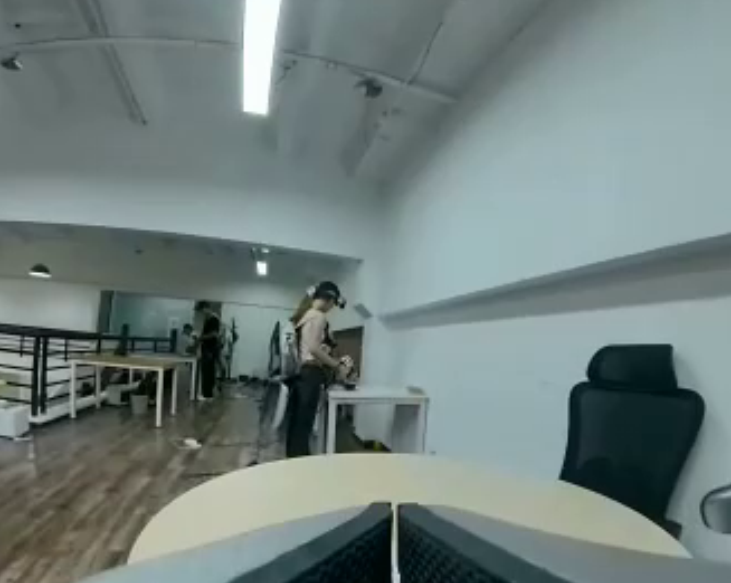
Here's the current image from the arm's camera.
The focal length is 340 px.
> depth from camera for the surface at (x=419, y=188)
2.99 m.
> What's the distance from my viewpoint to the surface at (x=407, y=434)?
2.79 m.
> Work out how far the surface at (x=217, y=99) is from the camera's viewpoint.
3.07 m.
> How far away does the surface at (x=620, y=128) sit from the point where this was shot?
1.10 m.
